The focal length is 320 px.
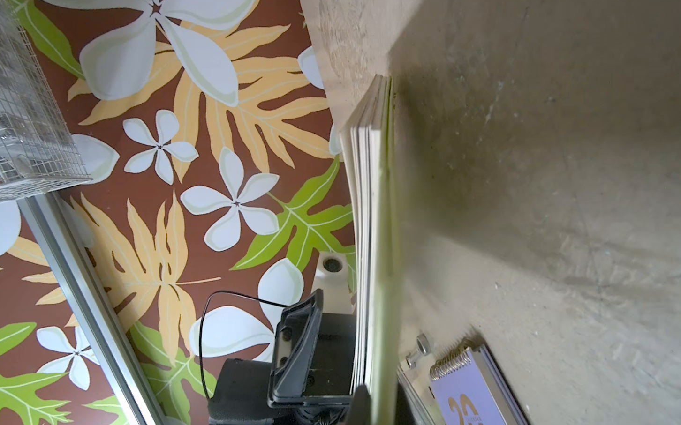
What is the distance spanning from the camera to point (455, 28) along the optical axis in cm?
15.0

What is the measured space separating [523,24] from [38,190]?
1.750ft

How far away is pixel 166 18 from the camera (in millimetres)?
486

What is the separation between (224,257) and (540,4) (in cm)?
52.1

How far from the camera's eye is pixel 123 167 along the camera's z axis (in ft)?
1.629

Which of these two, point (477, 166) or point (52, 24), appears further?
point (52, 24)

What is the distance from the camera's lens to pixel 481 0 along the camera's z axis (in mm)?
128

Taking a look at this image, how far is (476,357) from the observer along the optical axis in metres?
0.209

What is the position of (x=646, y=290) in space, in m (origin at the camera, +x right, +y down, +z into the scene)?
(0.100, 0.024, 0.092)

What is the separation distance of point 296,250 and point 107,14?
15.76 inches

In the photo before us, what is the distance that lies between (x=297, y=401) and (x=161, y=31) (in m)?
0.494

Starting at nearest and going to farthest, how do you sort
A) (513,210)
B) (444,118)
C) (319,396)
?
(513,210)
(444,118)
(319,396)

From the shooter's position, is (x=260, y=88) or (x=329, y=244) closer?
(x=260, y=88)

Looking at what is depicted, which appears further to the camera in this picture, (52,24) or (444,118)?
(52,24)

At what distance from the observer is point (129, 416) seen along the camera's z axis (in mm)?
503

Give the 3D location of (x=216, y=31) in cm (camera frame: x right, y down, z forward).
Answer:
(-17.9, -24.8, 49.8)

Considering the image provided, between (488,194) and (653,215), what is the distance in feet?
0.260

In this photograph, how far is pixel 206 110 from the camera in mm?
508

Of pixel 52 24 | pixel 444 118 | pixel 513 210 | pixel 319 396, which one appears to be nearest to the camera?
pixel 513 210

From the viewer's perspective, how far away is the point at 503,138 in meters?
0.138

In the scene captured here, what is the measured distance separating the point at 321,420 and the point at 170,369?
1.184 feet

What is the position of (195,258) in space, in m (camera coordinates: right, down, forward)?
(-0.226, 0.070, 0.529)

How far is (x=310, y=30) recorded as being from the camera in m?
0.442
